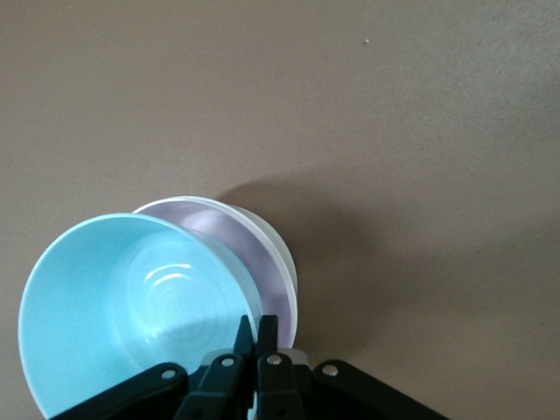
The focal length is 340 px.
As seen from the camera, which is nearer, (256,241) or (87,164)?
(256,241)

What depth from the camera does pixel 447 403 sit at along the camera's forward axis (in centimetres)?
20.0

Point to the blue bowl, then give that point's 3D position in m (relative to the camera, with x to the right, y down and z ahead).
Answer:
[131,305], at (-0.081, 0.051, 0.180)

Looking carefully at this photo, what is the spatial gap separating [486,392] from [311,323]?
0.107 meters

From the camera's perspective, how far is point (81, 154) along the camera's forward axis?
0.247m

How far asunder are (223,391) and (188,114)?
174 mm

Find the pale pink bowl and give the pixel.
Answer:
(237, 237)

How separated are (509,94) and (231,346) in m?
0.191

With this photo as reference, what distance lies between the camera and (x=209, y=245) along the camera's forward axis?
0.468 feet

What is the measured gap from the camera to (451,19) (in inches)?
6.76

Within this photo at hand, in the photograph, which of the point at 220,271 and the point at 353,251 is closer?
the point at 220,271

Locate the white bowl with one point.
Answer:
[283, 254]

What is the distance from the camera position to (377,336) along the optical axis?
20.6 cm

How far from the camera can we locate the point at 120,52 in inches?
8.93

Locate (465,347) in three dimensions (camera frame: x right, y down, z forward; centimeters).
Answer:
(10.5, 7.9, 19.3)

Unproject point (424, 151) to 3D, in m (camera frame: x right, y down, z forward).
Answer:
(0.078, -0.033, 0.185)

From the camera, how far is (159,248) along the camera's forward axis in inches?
6.90

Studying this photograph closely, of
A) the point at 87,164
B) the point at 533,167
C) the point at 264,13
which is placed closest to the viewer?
the point at 533,167

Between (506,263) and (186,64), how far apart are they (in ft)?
0.727

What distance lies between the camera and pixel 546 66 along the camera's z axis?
0.163m
